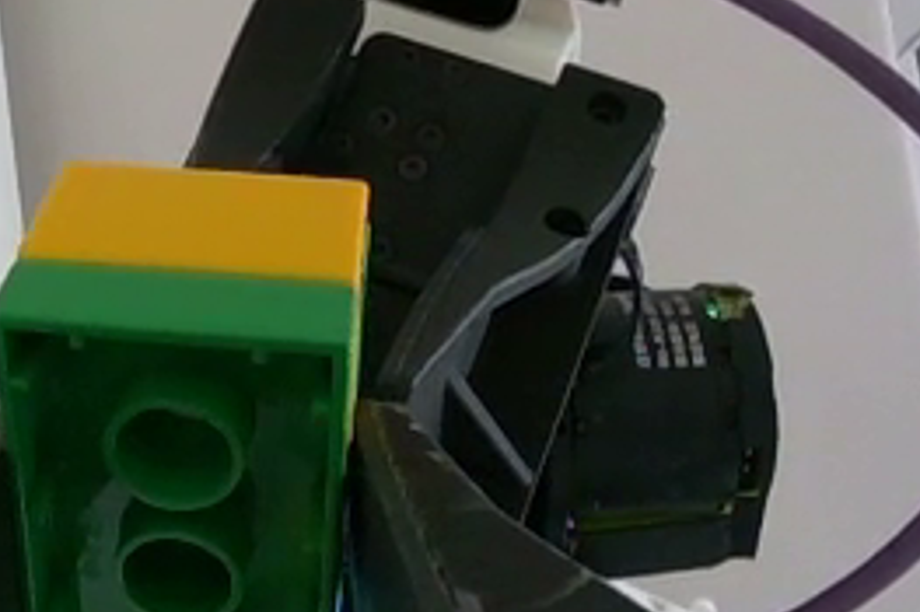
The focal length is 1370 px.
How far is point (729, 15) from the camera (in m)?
0.833
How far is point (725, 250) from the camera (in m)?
0.829
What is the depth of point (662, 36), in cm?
83.7
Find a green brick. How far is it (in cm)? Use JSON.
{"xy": [176, 400], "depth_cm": 12.1}
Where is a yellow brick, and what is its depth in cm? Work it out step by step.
Position in the image: (106, 215)
Endpoints: (43, 208), (364, 234)
Apparent span = sqrt((364 - 43)^2 + (234 - 208)^2) = 322 px
Actual span ≈ 3.1 cm
Distance from the camera = focal length * actual span / apparent span = 1370 * 3.1 / 322 = 13.2 cm
